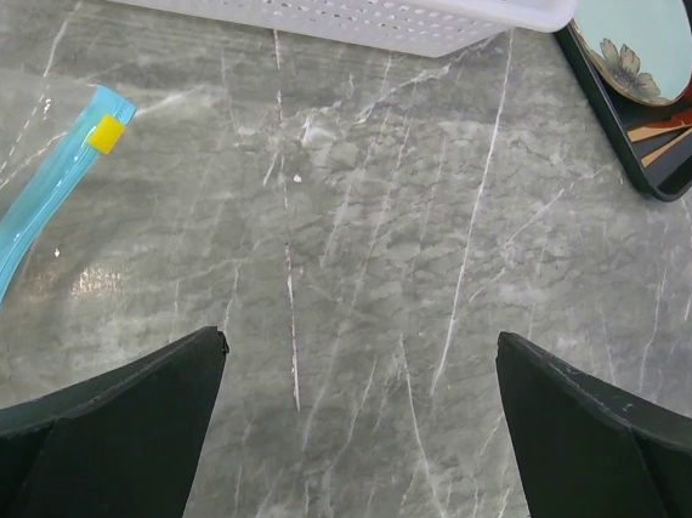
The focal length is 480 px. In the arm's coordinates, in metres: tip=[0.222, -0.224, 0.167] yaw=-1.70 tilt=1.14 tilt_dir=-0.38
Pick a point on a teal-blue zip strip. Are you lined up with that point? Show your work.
Teal-blue zip strip: at (57, 177)
Spot straight below the gripper: (245, 356)
Error right in the image ≈ -0.095 m
Error up in the image ≈ 0.065 m
Image right, in the arm's axes = (cos(yaw), sin(yaw)) = (cos(-1.70), sin(-1.70)) = (-0.129, -0.992)
Image up, in the arm's axes = (-sin(yaw), cos(yaw)) = (0.992, -0.129)
Move = error right * image right + error up * image up = -0.095 * (-0.129, -0.992) + 0.065 * (0.992, -0.129) = (0.077, 0.086) m
Goal = tip + move = (0.222, -0.224) + (0.077, 0.086) = (0.299, -0.138) m
Distance to move = sqrt(0.077^2 + 0.086^2) = 0.115 m
Lined up (within 0.02 m)? 0.115 >= 0.02, so no
